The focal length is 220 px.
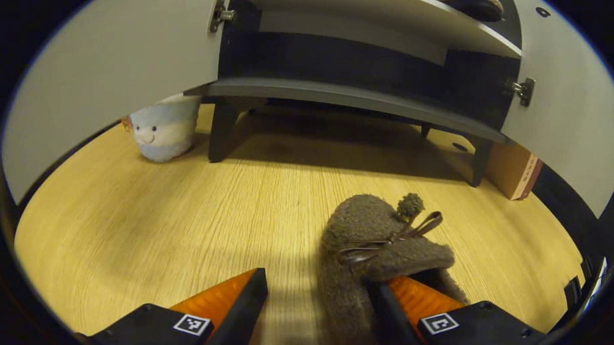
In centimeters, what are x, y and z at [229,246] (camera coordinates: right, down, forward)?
(-7.2, 7.7, 17.6)

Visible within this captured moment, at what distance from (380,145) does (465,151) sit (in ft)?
1.060

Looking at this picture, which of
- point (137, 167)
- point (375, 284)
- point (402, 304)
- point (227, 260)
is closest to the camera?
point (402, 304)

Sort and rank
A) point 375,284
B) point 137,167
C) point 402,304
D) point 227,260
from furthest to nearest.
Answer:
point 137,167 > point 227,260 > point 375,284 > point 402,304

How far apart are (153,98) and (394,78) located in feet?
1.842

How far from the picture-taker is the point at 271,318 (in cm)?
12.2

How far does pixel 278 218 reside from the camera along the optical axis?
0.710ft

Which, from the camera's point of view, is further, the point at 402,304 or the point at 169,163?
the point at 169,163

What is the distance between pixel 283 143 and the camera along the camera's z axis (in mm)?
361

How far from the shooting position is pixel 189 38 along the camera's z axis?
0.456ft

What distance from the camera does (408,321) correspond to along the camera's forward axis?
68mm

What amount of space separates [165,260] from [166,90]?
172 millimetres

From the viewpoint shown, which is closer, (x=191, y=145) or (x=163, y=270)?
(x=163, y=270)

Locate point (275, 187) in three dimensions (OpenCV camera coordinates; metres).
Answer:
(-0.039, 0.020, 0.260)

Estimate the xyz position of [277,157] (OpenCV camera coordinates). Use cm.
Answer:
(-4.5, -2.5, 31.9)

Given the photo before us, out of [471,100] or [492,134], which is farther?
[471,100]

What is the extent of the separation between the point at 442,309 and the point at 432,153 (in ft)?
1.441

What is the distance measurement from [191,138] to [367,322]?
335 mm

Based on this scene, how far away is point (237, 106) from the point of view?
0.265 metres

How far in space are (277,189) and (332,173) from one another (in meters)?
0.089

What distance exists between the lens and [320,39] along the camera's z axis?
44.0 centimetres

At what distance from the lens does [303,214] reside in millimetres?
225

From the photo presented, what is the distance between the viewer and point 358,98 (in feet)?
0.760
